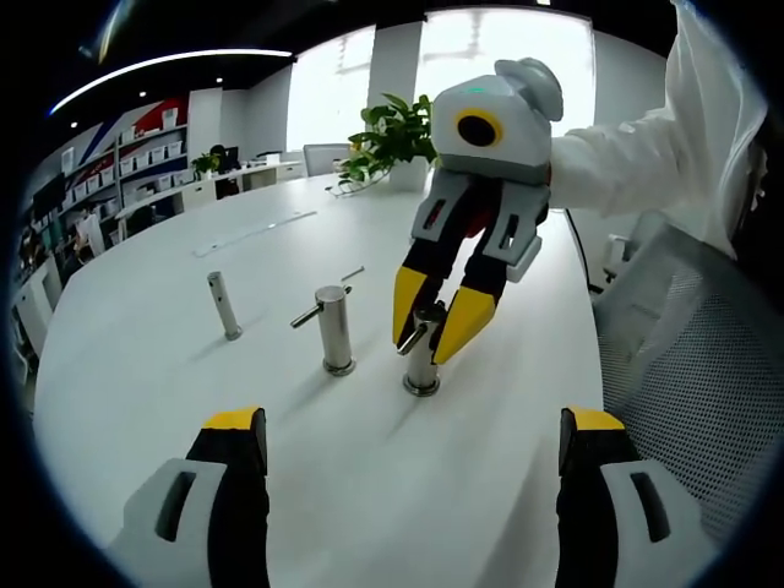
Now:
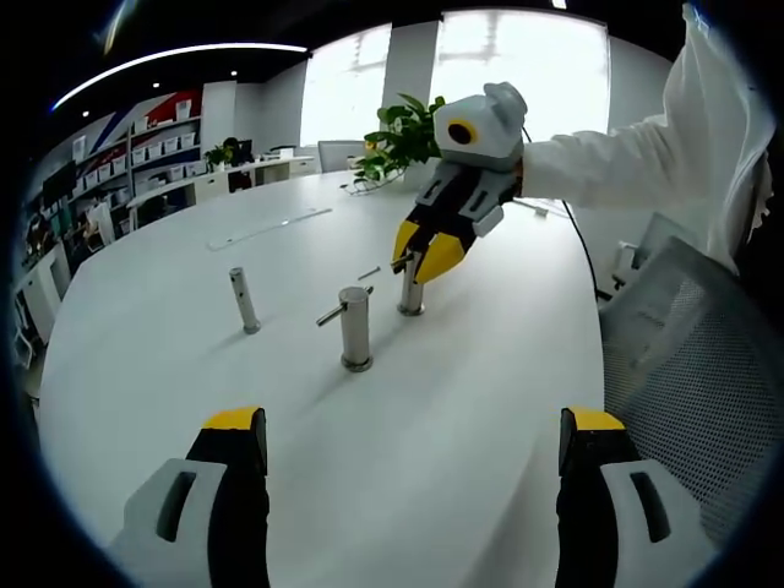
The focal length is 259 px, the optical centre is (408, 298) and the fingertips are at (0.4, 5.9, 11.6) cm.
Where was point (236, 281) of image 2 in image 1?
[214, 285]
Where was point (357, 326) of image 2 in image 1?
[334, 327]
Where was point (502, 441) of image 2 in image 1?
[499, 443]
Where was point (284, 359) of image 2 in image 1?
[265, 364]
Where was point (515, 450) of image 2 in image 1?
[512, 451]
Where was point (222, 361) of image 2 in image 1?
[204, 368]
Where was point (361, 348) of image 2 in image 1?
[342, 351]
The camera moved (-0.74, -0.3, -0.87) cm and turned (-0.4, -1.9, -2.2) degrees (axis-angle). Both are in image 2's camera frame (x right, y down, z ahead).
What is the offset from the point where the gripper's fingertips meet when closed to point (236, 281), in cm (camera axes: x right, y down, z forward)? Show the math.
Match in image 1: (214, 285)
Lens distortion: too large to triangulate
Depth ~ 18.3 cm
Right of the camera ~ -14.6 cm
Down from the camera ~ -1.5 cm
Offset = (right, down, depth) - fingertips = (-14.6, -1.5, 18.3) - (0.4, 5.9, 11.6) = (-15.0, -7.4, 6.7) cm
Is that point where the fingertips would close? no
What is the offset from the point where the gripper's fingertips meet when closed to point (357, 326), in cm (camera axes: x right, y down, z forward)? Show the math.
Match in image 1: (334, 327)
Lens distortion: small
With the camera's turn undone = (334, 327) rotated by (0.4, 1.9, 2.2) degrees = (342, 322)
Parallax in x = 342 - 357 = -15 px
Pixels from centre = 342 - 408 = -66 px
Depth = (focal length * move right - pixels from centre * move ahead) / parallax = (259 * (-0.74) - (-66) * (-0.87)) / (-15) = (-191.66 - 57.42) / (-15) = -249.08 / (-15) = 16.6 cm
Right of the camera = (x - centre x) * depth / focal length = (357 - 408) * 16.6 / 259 = -3.3 cm
Down from the camera = (y - centre y) * depth / focal length = (326 - 298) * 16.6 / 259 = 1.8 cm
Offset = (right, down, depth) - fingertips = (-3.3, 1.8, 16.6) - (0.4, 5.9, 11.6) = (-3.7, -4.1, 5.0) cm
Is that point where the fingertips would close? no
